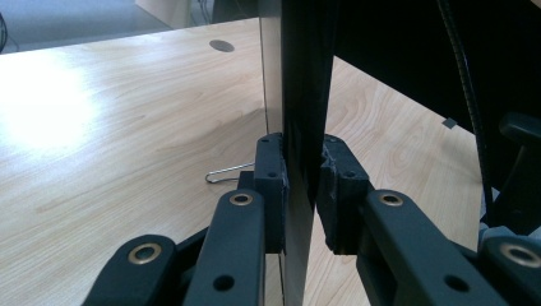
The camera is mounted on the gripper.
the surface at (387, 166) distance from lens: 41 cm
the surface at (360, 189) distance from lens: 8 cm
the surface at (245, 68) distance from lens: 50 cm
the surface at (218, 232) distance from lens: 6 cm
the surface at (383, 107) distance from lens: 54 cm
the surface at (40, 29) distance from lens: 145 cm
